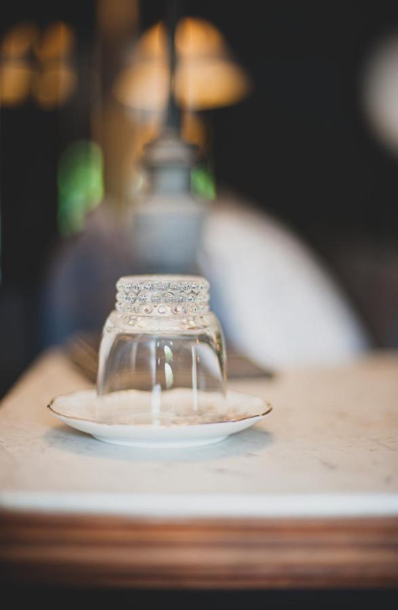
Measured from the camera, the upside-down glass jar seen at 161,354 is 0.69 m away.
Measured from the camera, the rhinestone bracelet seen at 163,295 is 0.69 m away.
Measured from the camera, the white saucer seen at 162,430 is 0.65 m away.
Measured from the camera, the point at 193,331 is 0.70 m away.
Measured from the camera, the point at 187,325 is 0.70 m away.
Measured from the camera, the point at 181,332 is 0.70 m away.
